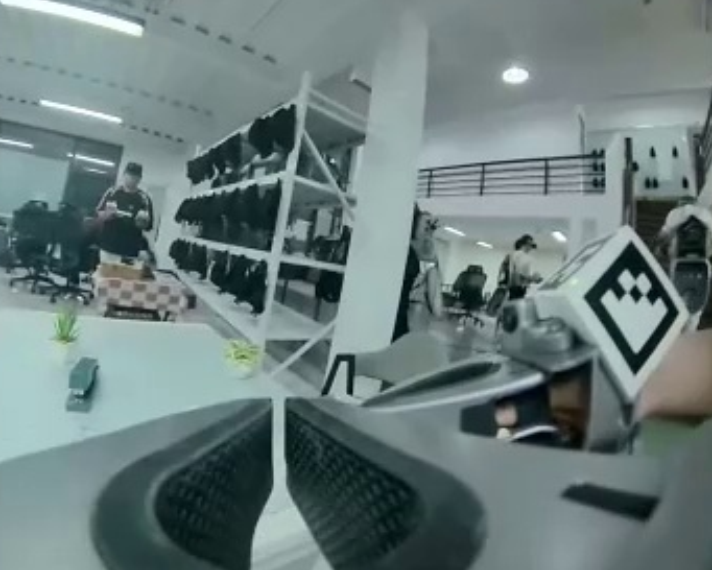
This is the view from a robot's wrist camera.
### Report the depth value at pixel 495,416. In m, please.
0.17

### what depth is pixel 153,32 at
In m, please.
1.76

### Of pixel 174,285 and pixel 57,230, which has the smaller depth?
pixel 174,285

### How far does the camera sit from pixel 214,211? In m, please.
2.05

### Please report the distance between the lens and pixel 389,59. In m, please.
1.65

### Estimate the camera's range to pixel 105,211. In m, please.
2.14

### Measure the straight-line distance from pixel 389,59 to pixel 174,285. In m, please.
2.16

